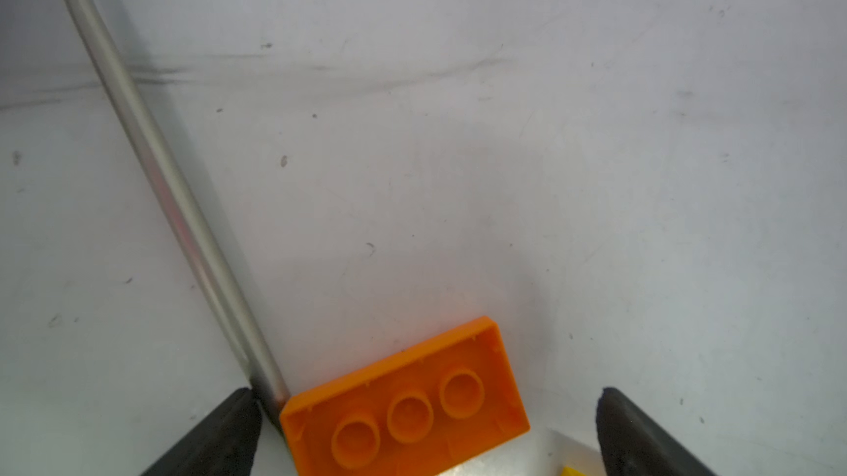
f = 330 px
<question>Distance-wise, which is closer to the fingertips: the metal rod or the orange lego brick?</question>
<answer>The orange lego brick.</answer>
